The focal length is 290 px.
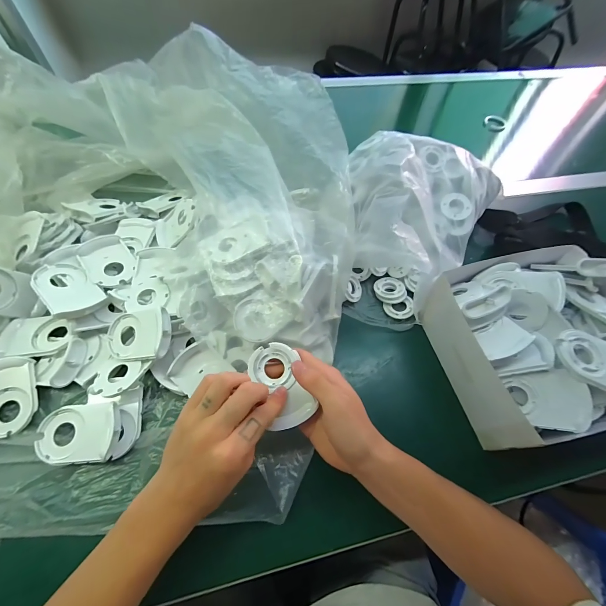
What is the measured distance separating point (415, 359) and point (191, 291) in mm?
302

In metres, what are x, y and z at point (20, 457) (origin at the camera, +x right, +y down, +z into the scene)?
(-0.305, 0.168, 0.322)

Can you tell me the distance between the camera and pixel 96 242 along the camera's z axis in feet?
1.35

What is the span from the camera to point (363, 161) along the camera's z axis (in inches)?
17.67

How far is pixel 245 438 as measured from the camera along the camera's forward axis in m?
0.23

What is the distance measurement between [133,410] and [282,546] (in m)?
0.21

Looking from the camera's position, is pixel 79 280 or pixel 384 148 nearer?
pixel 79 280

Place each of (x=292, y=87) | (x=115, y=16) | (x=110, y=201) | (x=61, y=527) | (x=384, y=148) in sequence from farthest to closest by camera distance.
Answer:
(x=115, y=16)
(x=292, y=87)
(x=110, y=201)
(x=384, y=148)
(x=61, y=527)

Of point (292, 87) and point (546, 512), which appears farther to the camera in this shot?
point (546, 512)

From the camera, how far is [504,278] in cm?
36.1

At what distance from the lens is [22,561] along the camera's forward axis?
0.28 meters

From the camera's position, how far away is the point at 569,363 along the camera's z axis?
28.0cm

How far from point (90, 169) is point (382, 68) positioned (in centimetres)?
164.1

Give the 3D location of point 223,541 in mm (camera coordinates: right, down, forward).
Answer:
(-80, 240, 291)

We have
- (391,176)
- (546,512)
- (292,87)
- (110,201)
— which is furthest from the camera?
(546,512)

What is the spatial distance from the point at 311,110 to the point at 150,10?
1342mm

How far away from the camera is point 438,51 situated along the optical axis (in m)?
1.49

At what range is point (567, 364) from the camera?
0.28m

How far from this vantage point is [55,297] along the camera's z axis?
1.168ft

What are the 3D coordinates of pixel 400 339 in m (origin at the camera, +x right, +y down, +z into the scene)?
(0.136, 0.051, 0.398)

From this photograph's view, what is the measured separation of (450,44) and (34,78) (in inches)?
69.29

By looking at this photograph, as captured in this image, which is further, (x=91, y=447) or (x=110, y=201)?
(x=110, y=201)

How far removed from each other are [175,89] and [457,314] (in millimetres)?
573
